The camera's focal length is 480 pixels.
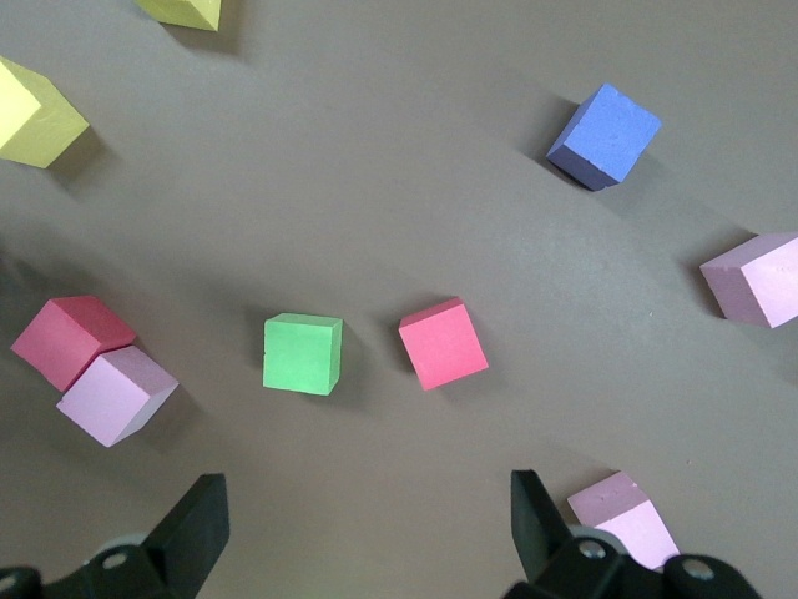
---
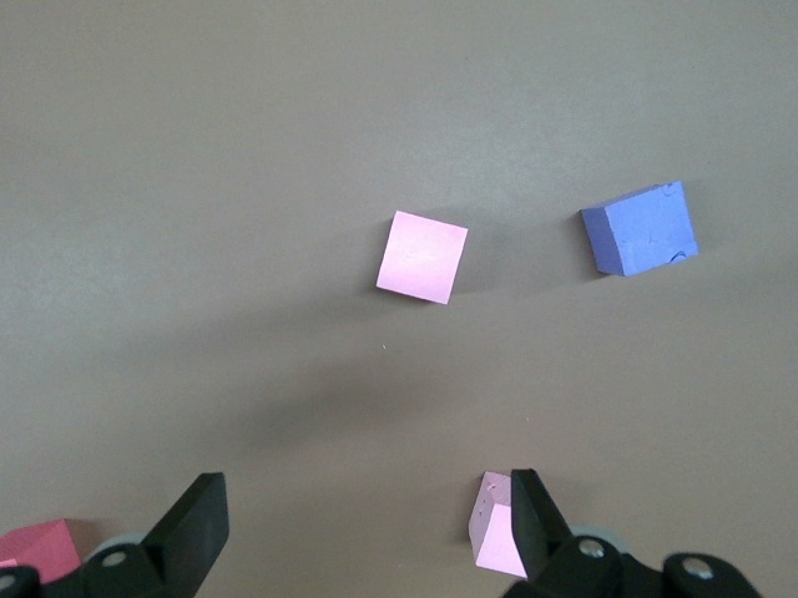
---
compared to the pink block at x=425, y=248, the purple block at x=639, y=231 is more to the right in this shot.
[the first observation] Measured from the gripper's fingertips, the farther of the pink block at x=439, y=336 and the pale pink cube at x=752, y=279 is the pale pink cube.
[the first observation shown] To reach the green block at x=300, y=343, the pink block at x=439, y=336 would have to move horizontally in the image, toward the left.
